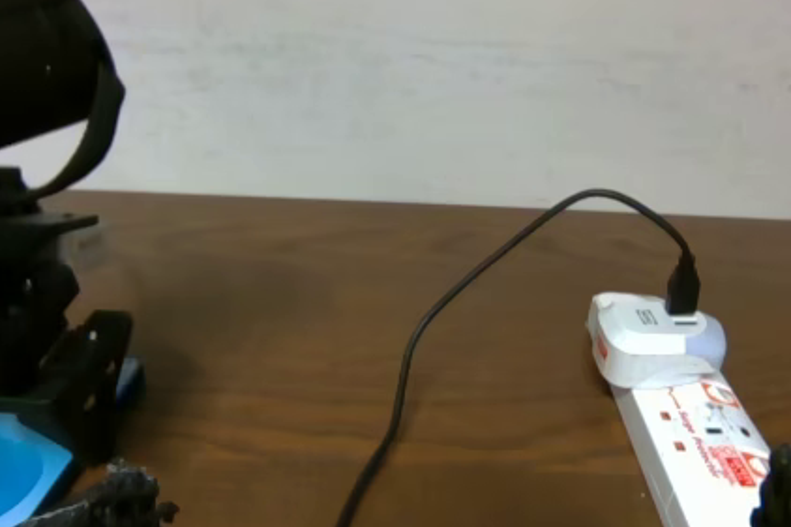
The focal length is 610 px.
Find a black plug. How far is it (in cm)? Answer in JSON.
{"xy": [685, 280], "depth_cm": 33.4}
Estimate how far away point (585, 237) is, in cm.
56.2
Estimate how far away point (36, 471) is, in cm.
29.3
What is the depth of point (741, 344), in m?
0.423
